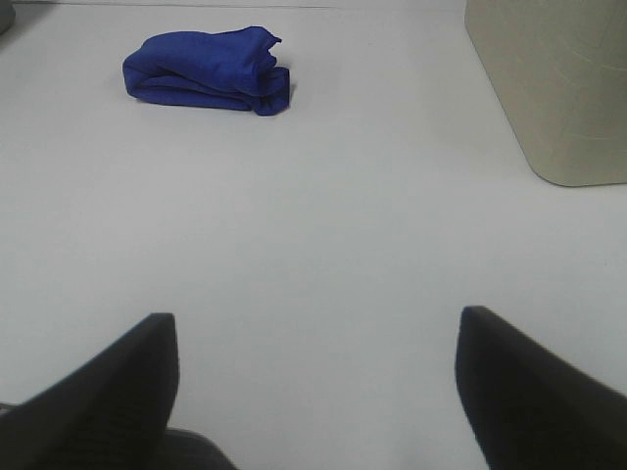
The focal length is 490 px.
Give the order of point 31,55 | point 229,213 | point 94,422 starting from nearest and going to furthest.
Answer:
point 94,422 → point 229,213 → point 31,55

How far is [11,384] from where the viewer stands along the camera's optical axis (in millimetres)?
267

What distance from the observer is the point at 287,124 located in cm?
38.3

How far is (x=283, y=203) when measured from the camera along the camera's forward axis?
0.335 metres

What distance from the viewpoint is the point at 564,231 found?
31.5 centimetres

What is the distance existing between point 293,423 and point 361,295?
8.2cm

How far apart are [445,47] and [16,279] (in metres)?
0.375

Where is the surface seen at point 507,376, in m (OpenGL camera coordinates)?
(0.037, -0.030, -0.094)

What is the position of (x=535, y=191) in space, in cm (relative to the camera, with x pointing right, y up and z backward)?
(15.0, 1.8, -33.5)

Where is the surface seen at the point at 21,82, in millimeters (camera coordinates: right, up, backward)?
(-262, 121, -443)

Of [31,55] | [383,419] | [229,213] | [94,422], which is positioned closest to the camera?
[94,422]

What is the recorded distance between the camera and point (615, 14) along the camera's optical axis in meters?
0.234

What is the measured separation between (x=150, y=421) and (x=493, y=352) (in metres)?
0.071

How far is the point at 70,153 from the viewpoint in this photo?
38.2 centimetres

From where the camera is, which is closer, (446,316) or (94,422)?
(94,422)

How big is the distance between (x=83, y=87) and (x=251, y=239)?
9.31 inches

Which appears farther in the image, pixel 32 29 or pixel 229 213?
pixel 32 29

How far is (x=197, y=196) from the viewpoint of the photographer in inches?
13.55

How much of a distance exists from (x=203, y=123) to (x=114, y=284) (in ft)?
0.498

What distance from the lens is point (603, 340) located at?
0.272m

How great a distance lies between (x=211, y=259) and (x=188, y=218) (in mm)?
39

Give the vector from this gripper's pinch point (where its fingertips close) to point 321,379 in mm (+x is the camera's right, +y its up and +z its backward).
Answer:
(4, -55, -144)

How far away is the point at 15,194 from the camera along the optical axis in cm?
35.7

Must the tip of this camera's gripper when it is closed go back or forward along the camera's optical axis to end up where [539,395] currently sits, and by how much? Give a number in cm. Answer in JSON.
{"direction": "back", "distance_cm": 3.7}

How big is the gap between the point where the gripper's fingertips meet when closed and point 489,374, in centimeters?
4.0

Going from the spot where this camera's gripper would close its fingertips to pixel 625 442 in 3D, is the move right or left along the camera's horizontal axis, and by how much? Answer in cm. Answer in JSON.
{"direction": "right", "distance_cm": 4.1}

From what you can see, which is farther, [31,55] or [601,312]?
[31,55]
